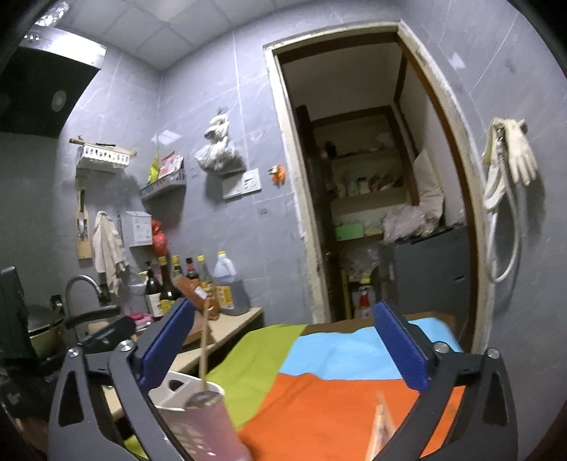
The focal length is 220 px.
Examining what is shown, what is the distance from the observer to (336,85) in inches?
63.11

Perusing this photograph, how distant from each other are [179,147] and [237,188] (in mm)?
458

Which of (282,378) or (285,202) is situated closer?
(282,378)

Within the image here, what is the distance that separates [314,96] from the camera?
177.0cm

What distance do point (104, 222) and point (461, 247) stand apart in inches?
68.92

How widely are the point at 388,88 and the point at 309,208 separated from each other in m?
1.740

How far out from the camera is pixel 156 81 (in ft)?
3.298

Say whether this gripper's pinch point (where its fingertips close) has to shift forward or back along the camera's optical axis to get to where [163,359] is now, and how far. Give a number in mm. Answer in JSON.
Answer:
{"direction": "back", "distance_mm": 55}

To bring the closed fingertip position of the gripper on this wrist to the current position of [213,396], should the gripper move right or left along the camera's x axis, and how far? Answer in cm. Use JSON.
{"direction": "left", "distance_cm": 6.6}

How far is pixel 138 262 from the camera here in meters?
0.871

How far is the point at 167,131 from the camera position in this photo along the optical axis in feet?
3.310

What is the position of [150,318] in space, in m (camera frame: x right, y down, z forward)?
(-0.577, 0.361, 0.787)

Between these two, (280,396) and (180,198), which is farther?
(180,198)

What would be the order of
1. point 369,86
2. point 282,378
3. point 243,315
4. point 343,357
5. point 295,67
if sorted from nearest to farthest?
point 282,378
point 343,357
point 243,315
point 295,67
point 369,86

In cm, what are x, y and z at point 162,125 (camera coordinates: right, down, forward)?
(-69.6, -65.3, 102.3)

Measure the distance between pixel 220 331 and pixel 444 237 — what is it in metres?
1.141

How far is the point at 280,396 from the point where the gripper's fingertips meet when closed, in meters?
0.280

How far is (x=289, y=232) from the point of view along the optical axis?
80.8cm

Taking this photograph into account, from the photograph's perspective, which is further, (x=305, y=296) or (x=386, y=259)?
(x=386, y=259)

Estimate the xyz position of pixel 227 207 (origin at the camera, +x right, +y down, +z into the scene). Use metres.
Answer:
(-0.223, -0.123, 0.884)

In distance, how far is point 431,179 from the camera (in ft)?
4.051

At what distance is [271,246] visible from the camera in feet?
2.725

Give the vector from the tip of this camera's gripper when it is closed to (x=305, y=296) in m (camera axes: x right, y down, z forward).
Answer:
(0.089, 0.188, 0.670)

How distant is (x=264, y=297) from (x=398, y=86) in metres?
1.858

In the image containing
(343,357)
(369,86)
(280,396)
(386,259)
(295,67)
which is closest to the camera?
(280,396)

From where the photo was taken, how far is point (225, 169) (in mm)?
820

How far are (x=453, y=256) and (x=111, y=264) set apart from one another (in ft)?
5.383
